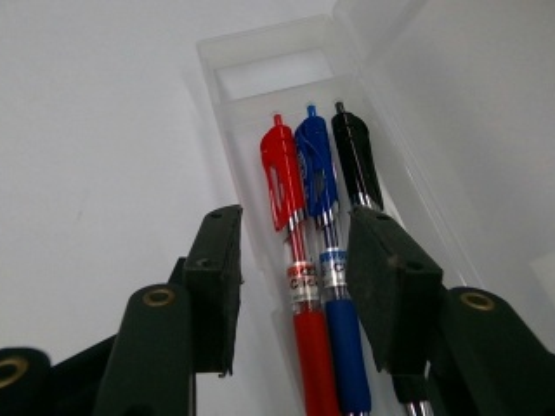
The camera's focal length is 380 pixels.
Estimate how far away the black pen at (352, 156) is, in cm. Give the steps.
True size: about 1.4 cm
Opposite edges: (341, 159), (371, 153)
Apparent size = sqrt((371 - 341)^2 + (159 - 153)^2) = 31 px
Distance from the camera = focal length * true size / apparent size = 380 * 1.4 / 31 = 17.2 cm
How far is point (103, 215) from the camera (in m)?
0.172
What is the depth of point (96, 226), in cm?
17.0
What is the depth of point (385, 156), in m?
0.176
